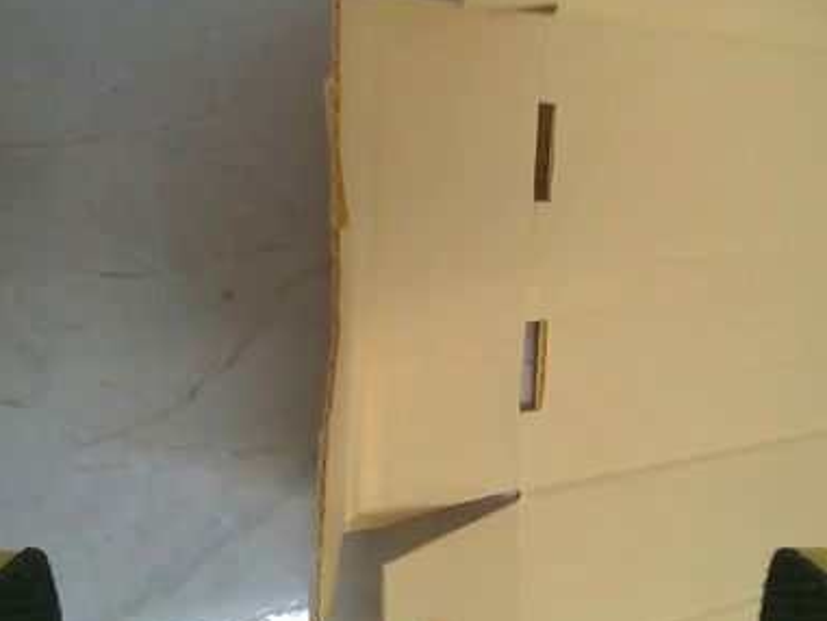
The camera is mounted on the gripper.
- Is the gripper to the right or left of the box at (739,248) in the image?
= left
- In the direction the gripper is pointing, would moving 30 centimeters take the fingertips beyond the box at (739,248)?
= yep
